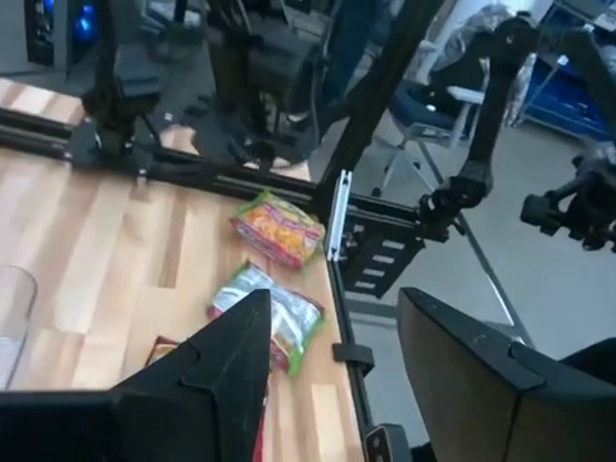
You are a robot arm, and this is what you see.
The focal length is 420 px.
The spot at pixel [295, 375] appears at a camera distance of 20 inches.
The distance from the camera to the spot at pixel [368, 175] is 105 inches.
The depth at the spot at pixel [207, 118] is 20 inches.
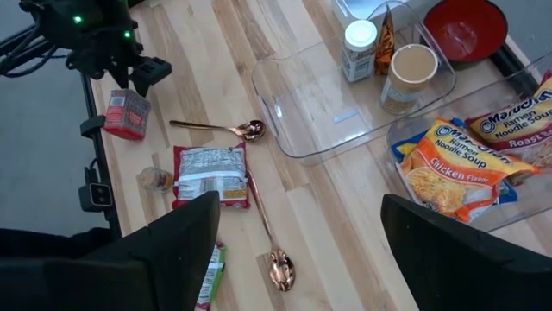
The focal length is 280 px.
The spot at pixel [259, 251] appears at a camera distance of 18 inches.
The distance from the camera to the spot at pixel [426, 293] is 3 inches.
The depth at the spot at pixel [412, 161] is 16 inches.
